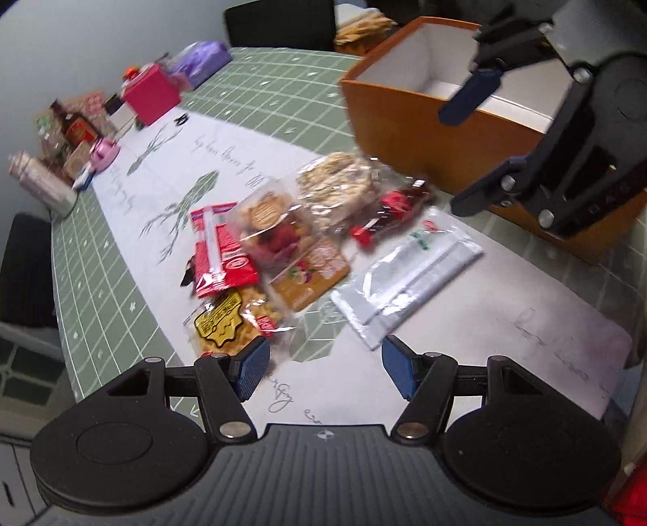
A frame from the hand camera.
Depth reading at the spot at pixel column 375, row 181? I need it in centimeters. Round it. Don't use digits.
twenty-eight centimetres
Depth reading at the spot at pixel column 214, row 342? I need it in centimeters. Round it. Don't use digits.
twenty-six centimetres
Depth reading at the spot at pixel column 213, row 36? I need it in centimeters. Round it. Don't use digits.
seventy-nine centimetres
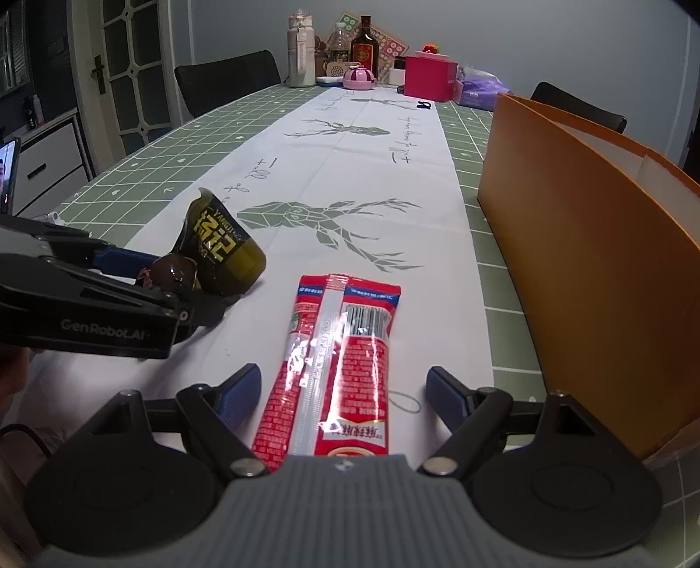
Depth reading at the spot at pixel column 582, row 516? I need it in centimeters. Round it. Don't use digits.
three centimetres
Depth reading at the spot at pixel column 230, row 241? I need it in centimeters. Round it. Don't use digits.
nineteen centimetres
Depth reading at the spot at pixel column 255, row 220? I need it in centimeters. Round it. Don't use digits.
twenty-seven centimetres
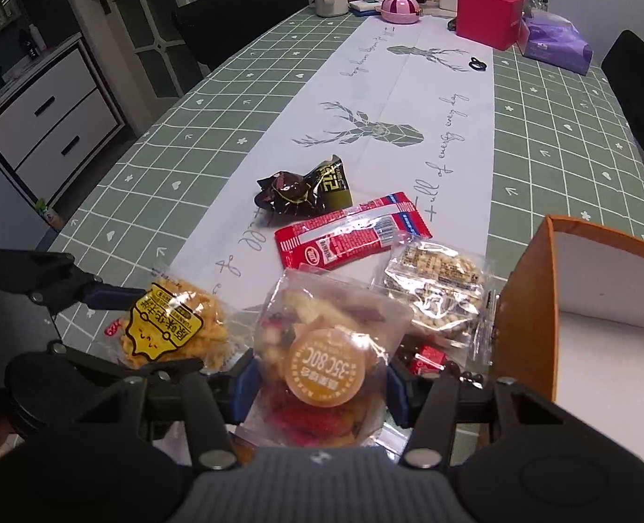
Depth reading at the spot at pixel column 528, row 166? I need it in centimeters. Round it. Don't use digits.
thirty-six centimetres
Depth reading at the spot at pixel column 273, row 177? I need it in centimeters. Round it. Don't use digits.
thirty-five centimetres
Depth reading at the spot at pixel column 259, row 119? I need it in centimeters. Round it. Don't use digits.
forty-seven centimetres
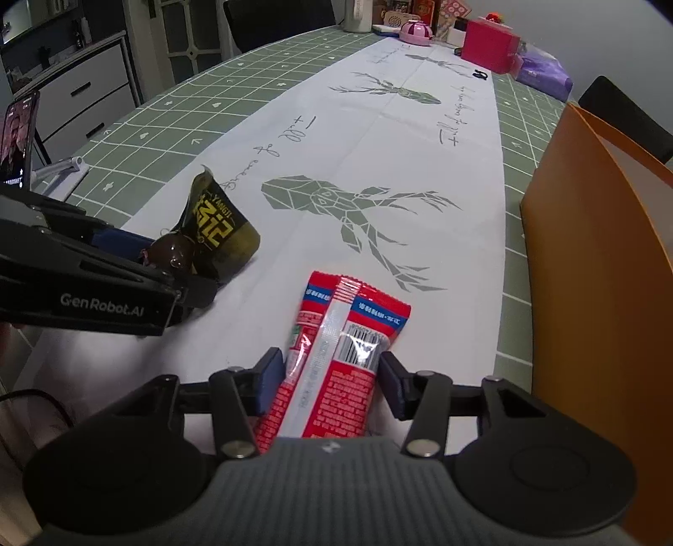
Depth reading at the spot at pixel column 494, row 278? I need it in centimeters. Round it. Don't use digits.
twenty-one centimetres
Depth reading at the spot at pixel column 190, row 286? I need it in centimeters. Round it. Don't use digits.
fifteen centimetres
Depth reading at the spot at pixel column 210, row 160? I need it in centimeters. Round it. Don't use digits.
twenty-seven centimetres
